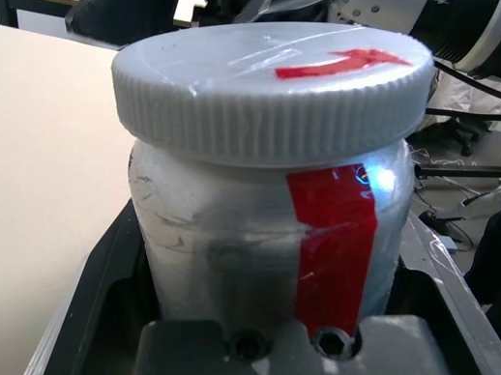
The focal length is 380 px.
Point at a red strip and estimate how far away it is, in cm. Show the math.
Location: (331, 197)
Endpoints: (301, 252), (372, 248)
Span in pixels = sqrt((372 - 301)^2 + (252 - 248)^2) = 71 px
Actual span: about 1.3 cm
Distance = focal length * actual span / span in pixels = 380 * 1.3 / 71 = 7.0 cm
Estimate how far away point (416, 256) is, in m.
0.080
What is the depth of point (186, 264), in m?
0.073
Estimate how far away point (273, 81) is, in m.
0.059
